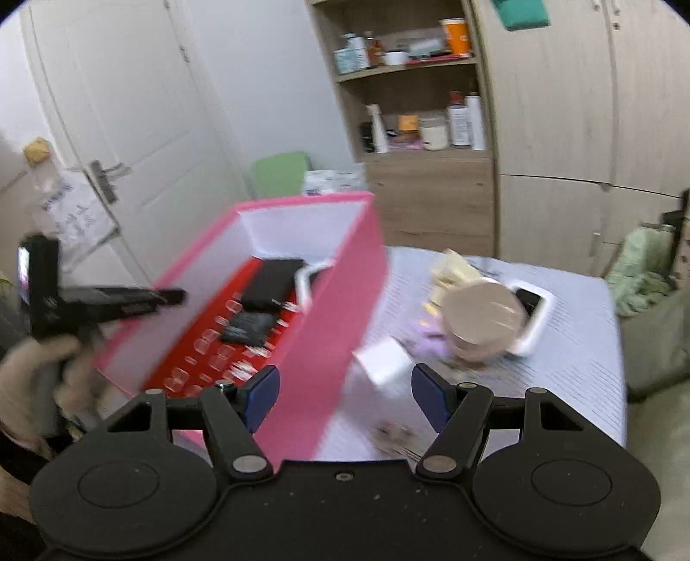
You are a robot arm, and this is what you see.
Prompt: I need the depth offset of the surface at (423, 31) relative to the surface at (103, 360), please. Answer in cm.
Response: 58.6

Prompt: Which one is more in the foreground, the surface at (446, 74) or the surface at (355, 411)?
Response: surface at (355, 411)

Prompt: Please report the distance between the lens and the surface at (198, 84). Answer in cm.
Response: 128.6

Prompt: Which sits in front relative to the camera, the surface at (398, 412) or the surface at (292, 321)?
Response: surface at (398, 412)

